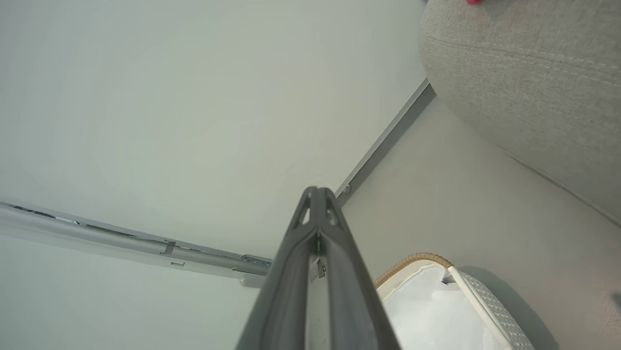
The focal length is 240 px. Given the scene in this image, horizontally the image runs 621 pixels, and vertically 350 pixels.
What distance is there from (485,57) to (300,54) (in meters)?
0.412

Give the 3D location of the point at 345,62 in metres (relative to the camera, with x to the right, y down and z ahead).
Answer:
(0.086, -0.266, 0.570)

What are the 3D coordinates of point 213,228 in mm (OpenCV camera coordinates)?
(-327, 185, 805)

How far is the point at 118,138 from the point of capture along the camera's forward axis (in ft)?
1.901

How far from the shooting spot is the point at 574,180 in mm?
219

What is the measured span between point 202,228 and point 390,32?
791 mm

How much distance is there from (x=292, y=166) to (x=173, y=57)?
1.288 ft

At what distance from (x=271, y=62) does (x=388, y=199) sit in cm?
48.2

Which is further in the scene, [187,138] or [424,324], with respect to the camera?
[187,138]

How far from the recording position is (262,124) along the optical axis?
624 mm

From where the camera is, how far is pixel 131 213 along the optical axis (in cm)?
71.2

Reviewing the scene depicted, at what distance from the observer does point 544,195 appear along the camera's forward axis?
1.271ft

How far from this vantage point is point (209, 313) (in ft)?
2.149

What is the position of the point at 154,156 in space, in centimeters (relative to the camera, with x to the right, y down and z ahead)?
(-41.3, -4.6, 62.2)

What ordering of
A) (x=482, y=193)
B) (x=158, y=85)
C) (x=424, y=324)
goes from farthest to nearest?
(x=158, y=85) > (x=482, y=193) > (x=424, y=324)

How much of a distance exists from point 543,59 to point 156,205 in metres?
0.860

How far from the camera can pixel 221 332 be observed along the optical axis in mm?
635

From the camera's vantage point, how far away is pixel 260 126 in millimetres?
627

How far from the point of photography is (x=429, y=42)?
0.290 metres

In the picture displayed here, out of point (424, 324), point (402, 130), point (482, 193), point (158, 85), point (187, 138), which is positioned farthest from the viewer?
point (402, 130)

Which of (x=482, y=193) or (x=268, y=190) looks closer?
(x=482, y=193)

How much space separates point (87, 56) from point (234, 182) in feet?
1.422

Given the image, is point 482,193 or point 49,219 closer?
point 482,193
